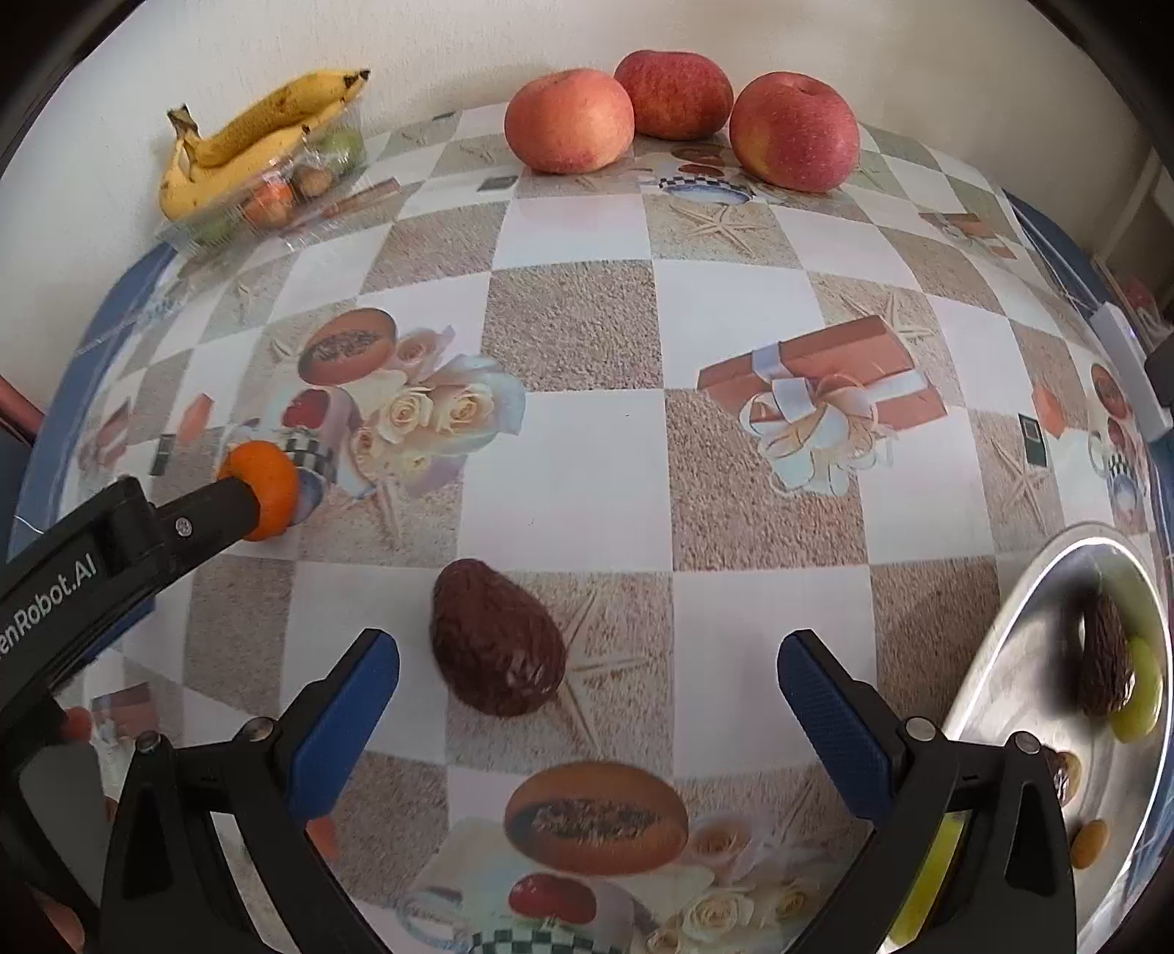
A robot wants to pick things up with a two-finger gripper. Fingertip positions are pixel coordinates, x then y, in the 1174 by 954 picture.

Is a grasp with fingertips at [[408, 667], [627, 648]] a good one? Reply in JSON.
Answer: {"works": true}

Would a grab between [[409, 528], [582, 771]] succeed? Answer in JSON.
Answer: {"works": true}

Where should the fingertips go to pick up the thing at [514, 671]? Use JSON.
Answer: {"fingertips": [[420, 650], [605, 615]]}

